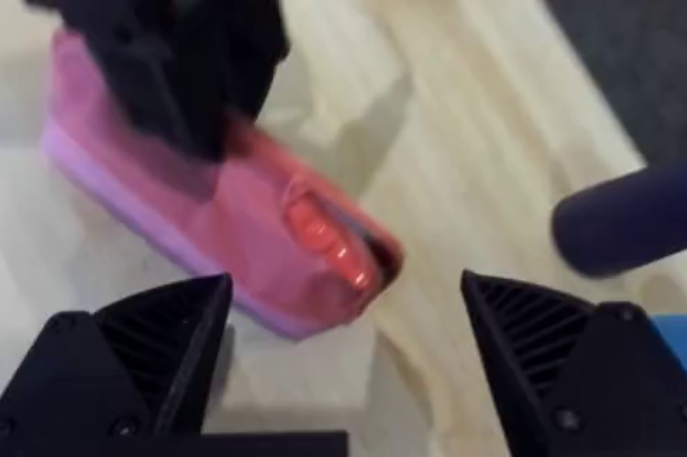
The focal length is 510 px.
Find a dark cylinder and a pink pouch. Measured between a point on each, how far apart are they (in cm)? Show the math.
Dark cylinder: at (666, 208), depth: about 33.1 cm
Pink pouch: at (245, 216), depth: about 28.0 cm
Gap across the image: about 26.4 cm
Depth gap = 33.1 - 28.0 = 5.1 cm
Distance = sqrt(gap across the image^2 + depth gap^2) = sqrt(26.4^2 + 5.1^2) = 26.9 cm
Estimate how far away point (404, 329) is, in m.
0.36
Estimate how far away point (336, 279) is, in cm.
27.5
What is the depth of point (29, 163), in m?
0.32
